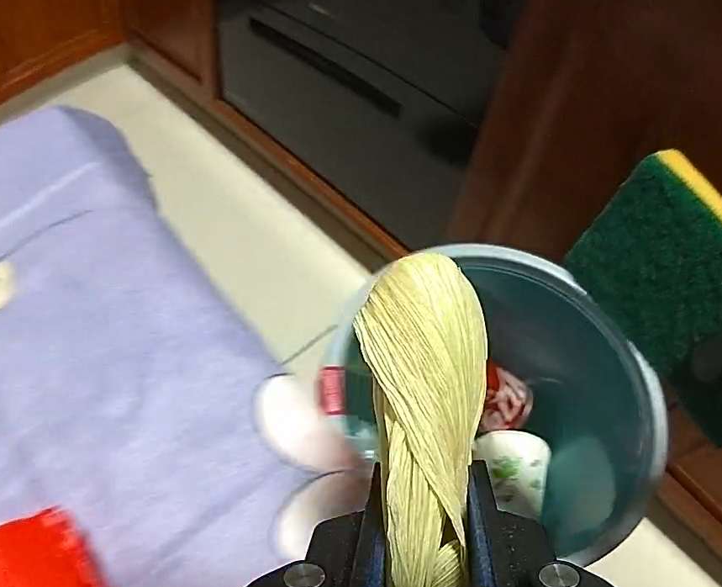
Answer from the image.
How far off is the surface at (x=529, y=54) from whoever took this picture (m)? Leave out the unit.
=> 0.443
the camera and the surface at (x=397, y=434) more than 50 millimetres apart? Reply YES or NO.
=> YES.
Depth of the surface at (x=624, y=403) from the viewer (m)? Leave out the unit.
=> 0.338
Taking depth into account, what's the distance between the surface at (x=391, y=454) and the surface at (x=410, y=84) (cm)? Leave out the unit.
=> 57.3
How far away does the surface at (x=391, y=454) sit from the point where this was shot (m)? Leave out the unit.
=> 0.098
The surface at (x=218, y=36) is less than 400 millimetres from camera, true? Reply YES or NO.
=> NO.
